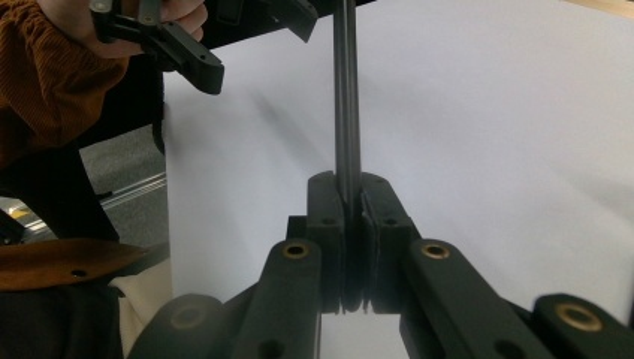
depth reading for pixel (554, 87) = 28.5 centimetres
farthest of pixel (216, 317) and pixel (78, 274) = pixel (78, 274)
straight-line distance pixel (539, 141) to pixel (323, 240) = 23.8 centimetres
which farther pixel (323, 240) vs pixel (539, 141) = pixel (539, 141)
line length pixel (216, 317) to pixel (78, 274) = 37.6 centimetres
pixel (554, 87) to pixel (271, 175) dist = 25.9 centimetres
